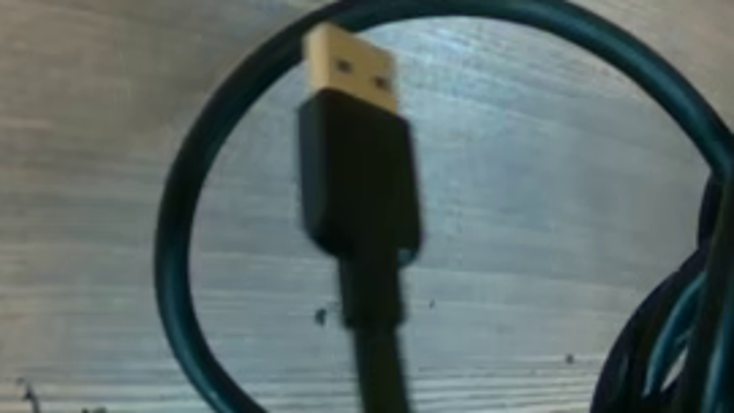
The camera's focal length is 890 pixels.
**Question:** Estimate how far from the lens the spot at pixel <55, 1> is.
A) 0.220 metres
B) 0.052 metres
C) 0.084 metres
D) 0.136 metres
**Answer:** A) 0.220 metres

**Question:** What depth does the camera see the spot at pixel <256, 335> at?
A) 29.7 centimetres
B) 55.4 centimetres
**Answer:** A) 29.7 centimetres

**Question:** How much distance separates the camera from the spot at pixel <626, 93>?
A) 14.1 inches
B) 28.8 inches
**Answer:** A) 14.1 inches

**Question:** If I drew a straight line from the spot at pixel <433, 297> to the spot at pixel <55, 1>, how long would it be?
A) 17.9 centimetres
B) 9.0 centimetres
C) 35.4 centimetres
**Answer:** A) 17.9 centimetres

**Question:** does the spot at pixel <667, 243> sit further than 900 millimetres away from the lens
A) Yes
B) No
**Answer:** B) No

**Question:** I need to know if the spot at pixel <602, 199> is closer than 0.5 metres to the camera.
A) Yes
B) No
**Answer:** A) Yes

